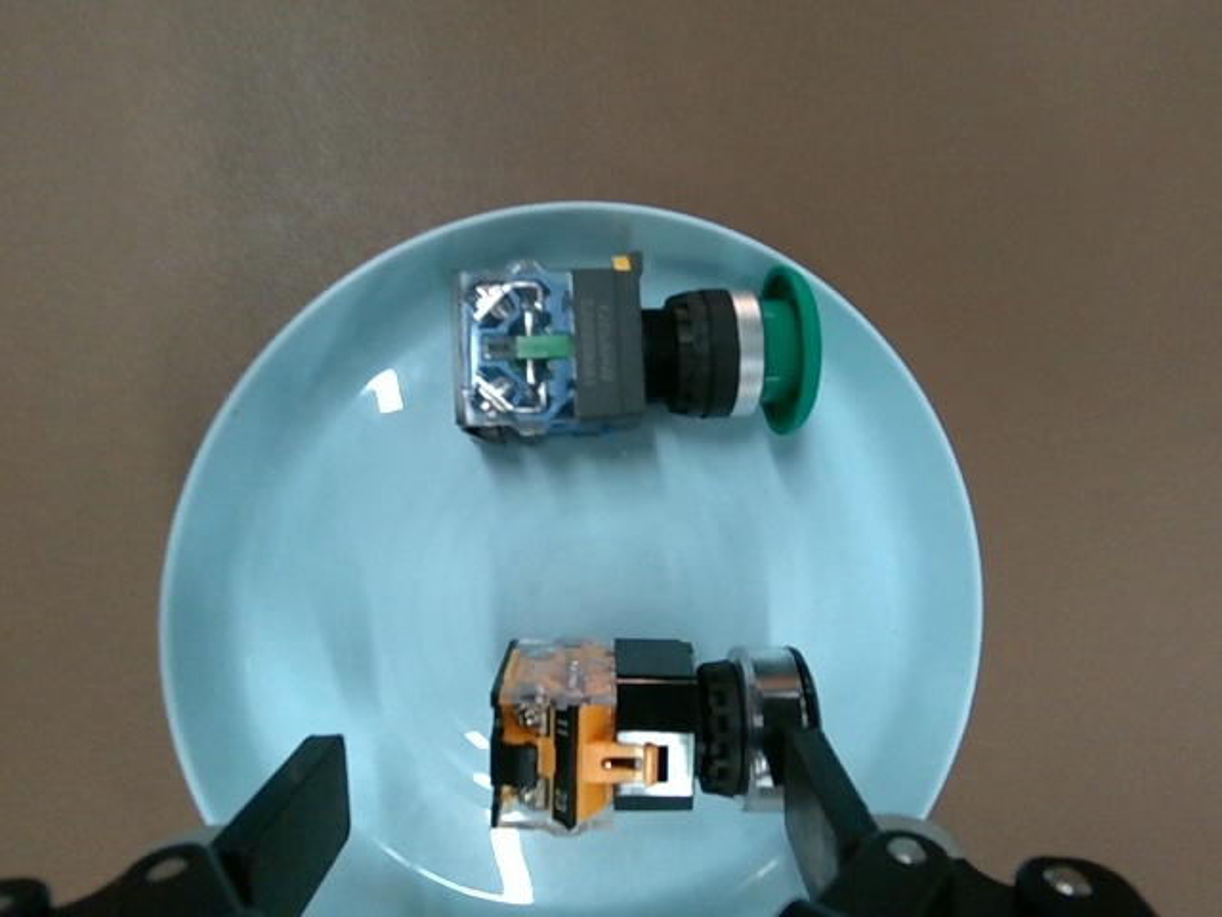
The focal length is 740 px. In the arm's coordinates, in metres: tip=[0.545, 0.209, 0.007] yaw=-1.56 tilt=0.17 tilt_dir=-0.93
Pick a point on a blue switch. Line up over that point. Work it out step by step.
Blue switch: pixel (592, 354)
Going straight down, the gripper lands at: (570, 746)
Offset right in the picture ≈ 0.006 m
Offset up in the picture ≈ 0.085 m
Picture right, in the arm's axes = (cos(yaw), sin(yaw)) = (cos(-1.56), sin(-1.56)) = (0.011, -1.000)
Picture up, in the arm's axes = (-sin(yaw), cos(yaw)) = (1.000, 0.011)
Move = offset right × picture right + offset up × picture up = 0.006 × (0.011, -1.000) + 0.085 × (1.000, 0.011) = (0.085, -0.005) m
Target = tip + move = (0.545, 0.209) + (0.085, -0.005) = (0.630, 0.204) m
Length of the move = √(0.085² + (-0.005)²) = 0.085 m
Lined up already (within 0.02 m)? 0.085 ≥ 0.02, so no
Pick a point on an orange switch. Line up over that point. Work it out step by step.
Orange switch: pixel (611, 755)
Going straight down, the gripper lands at: (570, 746)
Offset right in the picture ≈ 0.007 m
Offset up in the picture ≈ 0.004 m
Picture right, in the arm's axes = (cos(yaw), sin(yaw)) = (cos(-1.56), sin(-1.56)) = (0.011, -1.000)
Picture up, in the arm's axes = (-sin(yaw), cos(yaw)) = (1.000, 0.011)
Move = offset right × picture right + offset up × picture up = 0.007 × (0.011, -1.000) + 0.004 × (1.000, 0.011) = (0.004, -0.007) m
Target = tip + move = (0.545, 0.209) + (0.004, -0.007) = (0.549, 0.202) m
Length of the move = √(0.004² + (-0.007)²) = 0.008 m
Lined up already (within 0.02 m)? 0.008 < 0.02, so yes
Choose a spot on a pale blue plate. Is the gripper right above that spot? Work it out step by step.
Pale blue plate: pixel (287, 631)
Going straight down, the gripper lands at: (570, 746)
Offset right in the picture ≈ -0.064 m
Offset up in the picture ≈ 0.026 m
Picture right, in the arm's axes = (cos(yaw), sin(yaw)) = (cos(-1.56), sin(-1.56)) = (0.011, -1.000)
Picture up, in the arm's axes = (-sin(yaw), cos(yaw)) = (1.000, 0.011)
Move = offset right × picture right + offset up × picture up = -0.064 × (0.011, -1.000) + 0.026 × (1.000, 0.011) = (0.025, 0.064) m
Target = tip + move = (0.545, 0.209) + (0.025, 0.064) = (0.570, 0.273) m
Length of the move = √(0.025² + 0.064²) = 0.069 m
Lined up (within 0.02 m)? 0.069 ≥ 0.02, so no
